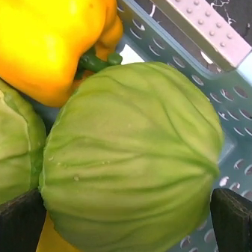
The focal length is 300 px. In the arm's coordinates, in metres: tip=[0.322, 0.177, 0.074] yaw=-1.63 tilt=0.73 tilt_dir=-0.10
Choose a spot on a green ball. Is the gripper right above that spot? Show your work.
Green ball: pixel (130, 173)
Spot straight below the gripper: (129, 193)
Offset right in the image ≈ 0.001 m
Offset up in the image ≈ 0.018 m
Image right, in the arm's axes = (cos(yaw), sin(yaw)) = (cos(-1.63), sin(-1.63)) = (-0.059, -0.998)
Image up, in the arm's axes = (-sin(yaw), cos(yaw)) = (0.998, -0.059)
Move = offset right × image right + offset up × image up = 0.001 × (-0.059, -0.998) + 0.018 × (0.998, -0.059) = (0.018, -0.002) m
Goal = tip + move = (0.322, 0.177) + (0.018, -0.002) = (0.340, 0.175) m
Length of the move = √(0.018² + (-0.002)²) = 0.018 m
Lined up (within 0.02 m)? 0.018 < 0.02, so yes
